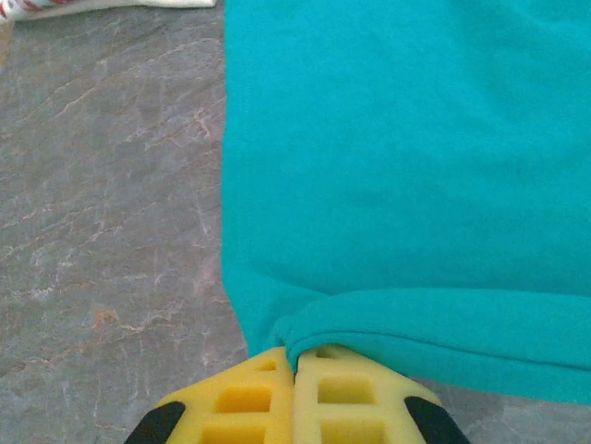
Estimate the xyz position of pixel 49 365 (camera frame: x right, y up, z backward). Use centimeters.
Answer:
(-15.8, -9.4, -23.6)

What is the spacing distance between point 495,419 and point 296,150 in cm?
16.1

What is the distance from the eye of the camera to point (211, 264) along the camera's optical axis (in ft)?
0.705

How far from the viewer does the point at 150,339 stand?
0.217 meters

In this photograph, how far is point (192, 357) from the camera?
8.08 inches

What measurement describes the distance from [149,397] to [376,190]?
17.3 cm

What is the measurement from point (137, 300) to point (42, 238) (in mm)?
101

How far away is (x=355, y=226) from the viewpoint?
189mm

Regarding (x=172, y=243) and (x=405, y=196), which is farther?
(x=172, y=243)

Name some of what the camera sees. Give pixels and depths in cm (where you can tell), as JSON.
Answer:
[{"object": "bench", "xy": [111, 185], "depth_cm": 25.5}, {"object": "teal cloth", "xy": [406, 166], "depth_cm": 18.9}, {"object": "white t-shirt", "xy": [111, 5]}]

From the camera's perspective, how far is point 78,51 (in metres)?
0.301

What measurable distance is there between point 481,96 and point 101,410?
10.97 inches

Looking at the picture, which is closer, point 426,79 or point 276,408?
point 276,408

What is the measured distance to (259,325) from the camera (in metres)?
0.187

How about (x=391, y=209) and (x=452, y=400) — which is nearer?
(x=452, y=400)

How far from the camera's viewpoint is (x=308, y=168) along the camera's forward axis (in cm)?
20.5

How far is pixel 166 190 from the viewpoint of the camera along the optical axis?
239 millimetres

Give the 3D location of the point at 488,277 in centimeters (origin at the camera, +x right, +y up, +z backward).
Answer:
(9.1, -2.5, -16.5)
